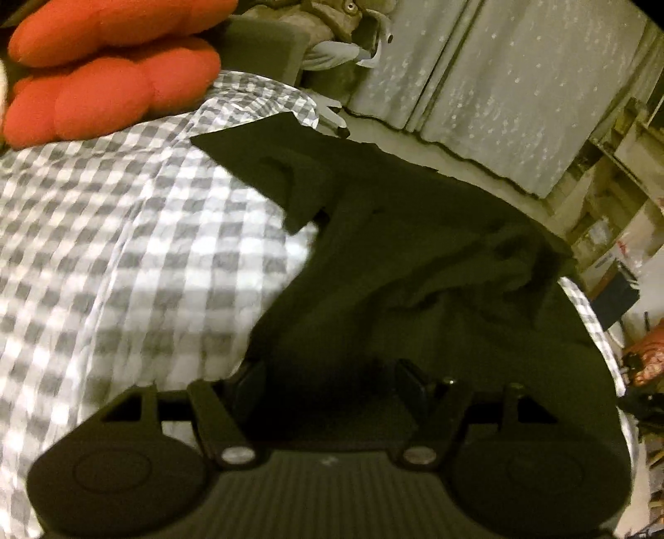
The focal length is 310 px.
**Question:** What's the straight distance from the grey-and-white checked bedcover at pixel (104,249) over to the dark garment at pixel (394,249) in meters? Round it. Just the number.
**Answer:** 0.23

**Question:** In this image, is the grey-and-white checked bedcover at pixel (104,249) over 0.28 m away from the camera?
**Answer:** no

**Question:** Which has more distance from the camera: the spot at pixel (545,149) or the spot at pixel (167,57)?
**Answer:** spot at pixel (545,149)

